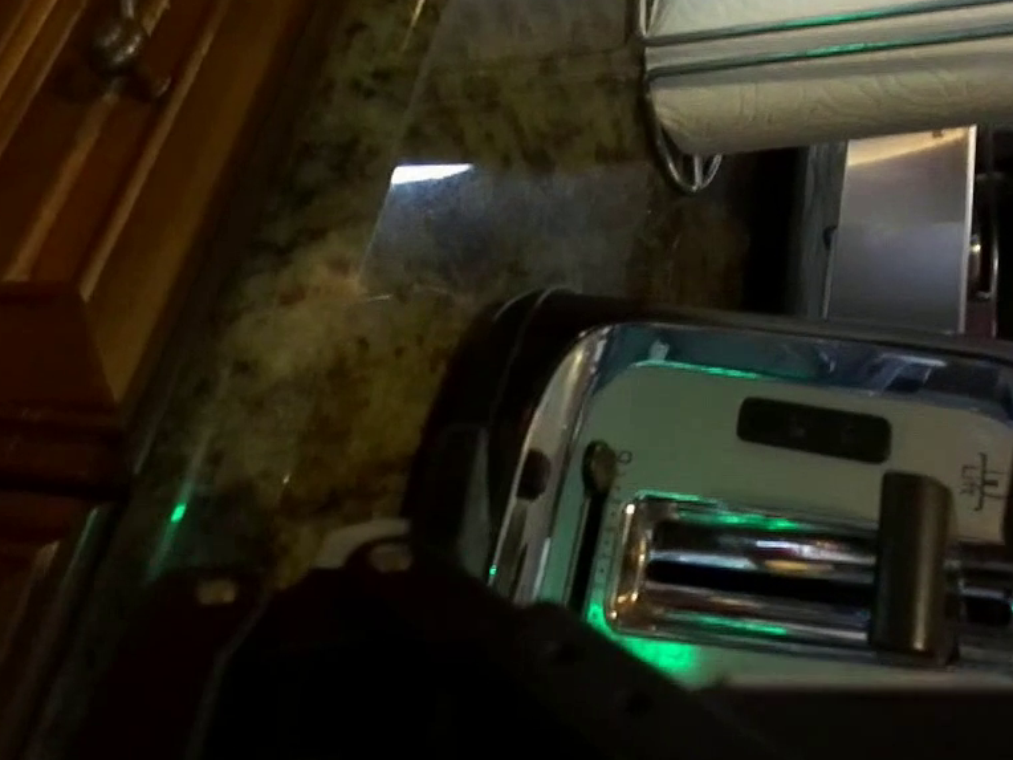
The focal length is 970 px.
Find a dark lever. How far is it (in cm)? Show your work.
Location: (912, 568)
Edge pixels: (910, 655), (922, 475)
Apparent size = √((922 − 910)² + (655 − 475)²) = 180 px
Real size ≈ 3.9 cm
Distance from the camera = focal length × real size / apparent size = 970 × 3.9 / 180 = 21.0 cm
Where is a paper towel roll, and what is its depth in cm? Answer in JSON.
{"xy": [964, 23], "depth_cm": 35.5}
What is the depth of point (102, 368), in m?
0.275
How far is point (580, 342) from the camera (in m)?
0.263
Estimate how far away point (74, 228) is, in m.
0.314
